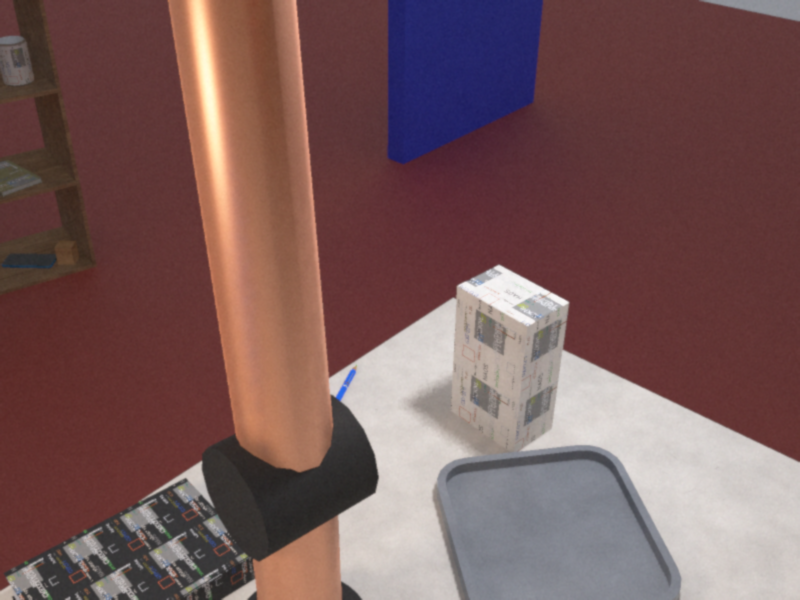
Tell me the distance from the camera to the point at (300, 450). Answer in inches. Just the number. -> 22.7
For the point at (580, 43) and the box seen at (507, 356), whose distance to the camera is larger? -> point at (580, 43)
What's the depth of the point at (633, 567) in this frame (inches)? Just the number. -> 31.7
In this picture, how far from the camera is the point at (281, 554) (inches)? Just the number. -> 24.5
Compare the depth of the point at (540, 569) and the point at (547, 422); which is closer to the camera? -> point at (540, 569)
